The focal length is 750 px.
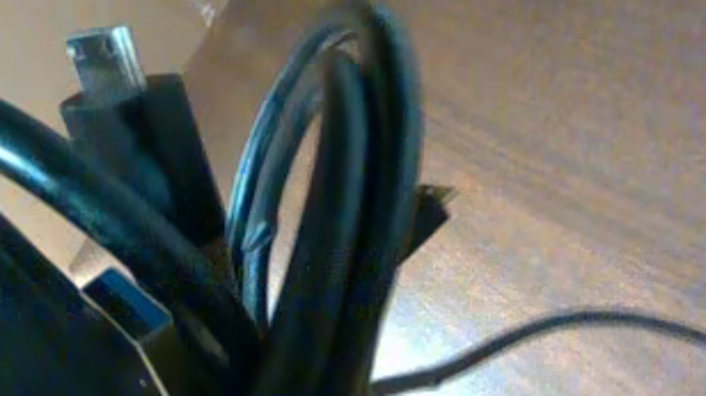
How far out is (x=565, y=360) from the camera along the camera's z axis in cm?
49.6

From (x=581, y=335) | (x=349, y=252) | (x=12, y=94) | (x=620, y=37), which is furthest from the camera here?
(x=12, y=94)

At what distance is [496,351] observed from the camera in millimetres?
523

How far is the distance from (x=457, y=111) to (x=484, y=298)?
0.157 meters

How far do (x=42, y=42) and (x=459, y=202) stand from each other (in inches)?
20.56

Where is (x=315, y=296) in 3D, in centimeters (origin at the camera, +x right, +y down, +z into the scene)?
(-0.5, 1.2, 9.2)

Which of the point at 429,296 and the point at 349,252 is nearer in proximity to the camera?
the point at 349,252

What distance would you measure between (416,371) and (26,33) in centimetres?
56.9

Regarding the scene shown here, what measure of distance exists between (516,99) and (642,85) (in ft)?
0.293

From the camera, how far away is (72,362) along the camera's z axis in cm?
9.7

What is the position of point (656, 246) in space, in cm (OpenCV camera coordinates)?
(17.5, 2.7, 48.5)

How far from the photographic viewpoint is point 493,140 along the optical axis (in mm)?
586

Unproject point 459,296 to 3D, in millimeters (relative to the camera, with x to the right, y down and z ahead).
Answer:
(72, 69, 559)

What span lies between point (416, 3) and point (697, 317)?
365 millimetres

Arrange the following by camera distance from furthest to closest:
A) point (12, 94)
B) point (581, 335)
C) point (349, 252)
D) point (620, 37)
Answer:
point (12, 94), point (620, 37), point (581, 335), point (349, 252)

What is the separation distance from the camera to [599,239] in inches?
20.05

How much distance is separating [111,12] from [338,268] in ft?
2.734

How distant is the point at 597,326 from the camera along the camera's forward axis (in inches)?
19.34

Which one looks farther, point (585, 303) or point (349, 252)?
point (585, 303)

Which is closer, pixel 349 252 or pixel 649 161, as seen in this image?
pixel 349 252

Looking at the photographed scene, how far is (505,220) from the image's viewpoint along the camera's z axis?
55.7cm

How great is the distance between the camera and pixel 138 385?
99mm

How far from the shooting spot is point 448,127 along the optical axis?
0.621 meters
